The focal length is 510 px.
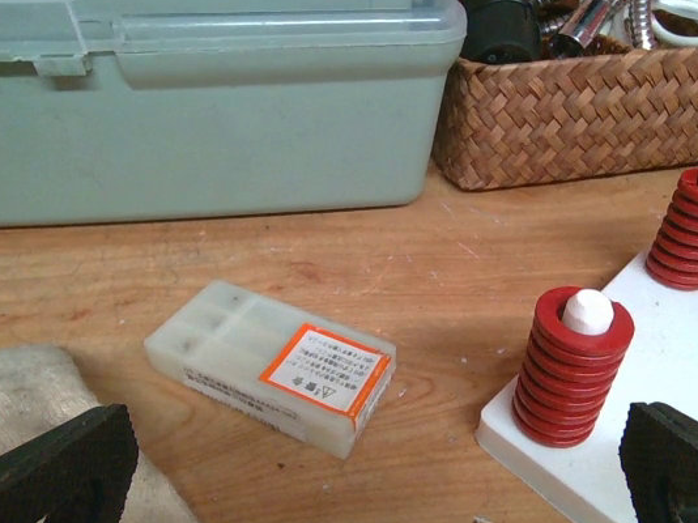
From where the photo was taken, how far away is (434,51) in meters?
0.25

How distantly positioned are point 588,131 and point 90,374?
30.9 cm

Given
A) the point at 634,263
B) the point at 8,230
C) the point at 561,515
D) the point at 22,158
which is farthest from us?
the point at 8,230

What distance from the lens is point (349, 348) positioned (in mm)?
213

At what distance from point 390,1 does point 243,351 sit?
176 mm

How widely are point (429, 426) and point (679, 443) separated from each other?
0.14 metres

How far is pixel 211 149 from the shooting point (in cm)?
27.8

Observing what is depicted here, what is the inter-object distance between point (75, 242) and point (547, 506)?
11.04 inches

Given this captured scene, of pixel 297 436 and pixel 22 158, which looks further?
pixel 22 158

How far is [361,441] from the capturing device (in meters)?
0.20

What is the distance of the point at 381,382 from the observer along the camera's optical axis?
20.4cm

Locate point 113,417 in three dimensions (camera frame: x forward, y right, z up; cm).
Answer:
(9.1, -4.1, -2.7)

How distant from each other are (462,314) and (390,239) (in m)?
0.07

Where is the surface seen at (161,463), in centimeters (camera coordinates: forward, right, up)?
(19.5, -7.0, -7.6)

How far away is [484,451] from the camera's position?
0.19 meters

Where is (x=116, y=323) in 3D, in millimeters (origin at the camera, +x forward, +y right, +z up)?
(252, -112, -30)

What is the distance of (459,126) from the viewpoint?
1.036ft

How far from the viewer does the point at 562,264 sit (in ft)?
0.92

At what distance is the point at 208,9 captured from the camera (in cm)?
23.7

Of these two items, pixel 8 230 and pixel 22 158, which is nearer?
pixel 22 158

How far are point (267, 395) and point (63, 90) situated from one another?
0.18 metres

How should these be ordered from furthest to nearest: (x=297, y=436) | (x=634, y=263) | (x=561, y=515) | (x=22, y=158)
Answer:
(x=22, y=158)
(x=634, y=263)
(x=297, y=436)
(x=561, y=515)

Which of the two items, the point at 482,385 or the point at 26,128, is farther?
the point at 26,128
